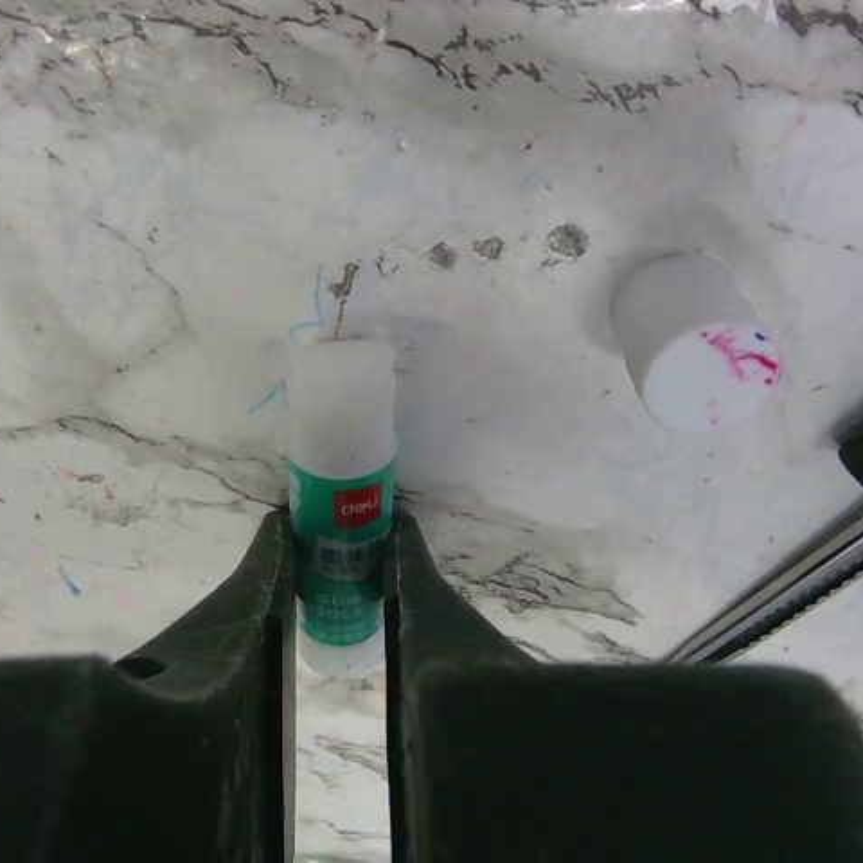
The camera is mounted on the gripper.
Depth to the white cap near 705,364, please. Answer: ~3.9 inches
Actual length of the white cap near 705,364, please. Answer: ~1.1 inches
